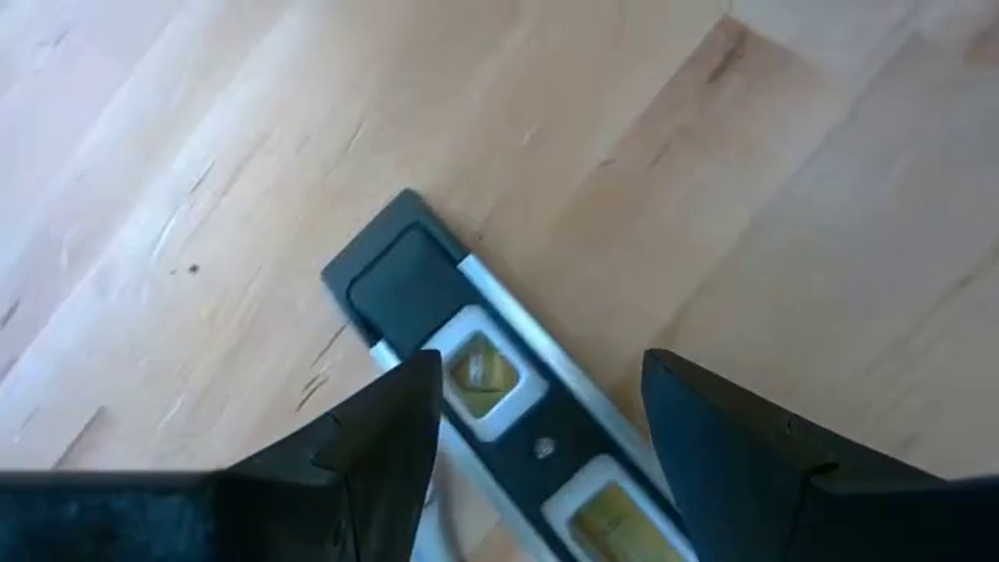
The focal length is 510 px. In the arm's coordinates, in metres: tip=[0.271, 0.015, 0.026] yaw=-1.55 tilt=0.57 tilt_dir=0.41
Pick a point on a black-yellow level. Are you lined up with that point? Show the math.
Black-yellow level: at (467, 359)
Going straight down, the gripper lands at: (566, 373)
Offset right in the picture ~ -0.027 m
Offset up in the picture ~ 0.005 m
Picture right, in the arm's axes = (cos(yaw), sin(yaw)) = (cos(-1.55), sin(-1.55)) = (0.021, -1.000)
Picture up, in the arm's axes = (-sin(yaw), cos(yaw)) = (1.000, 0.021)
Move = offset right * picture right + offset up * picture up = -0.027 * (0.021, -1.000) + 0.005 * (1.000, 0.021) = (0.004, 0.027) m
Target = tip + move = (0.271, 0.015) + (0.004, 0.027) = (0.275, 0.042) m
Distance to move = sqrt(0.004**2 + 0.027**2) = 0.027 m
Lined up (within 0.02 m)? 0.027 >= 0.02, so no
